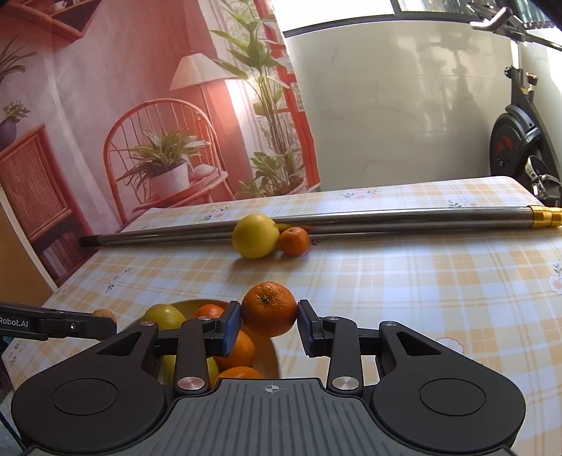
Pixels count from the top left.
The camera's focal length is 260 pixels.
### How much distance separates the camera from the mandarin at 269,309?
5.2 inches

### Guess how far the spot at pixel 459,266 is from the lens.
8.8 inches

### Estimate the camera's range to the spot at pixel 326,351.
3.7 inches

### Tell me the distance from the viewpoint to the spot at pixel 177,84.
28.7 inches

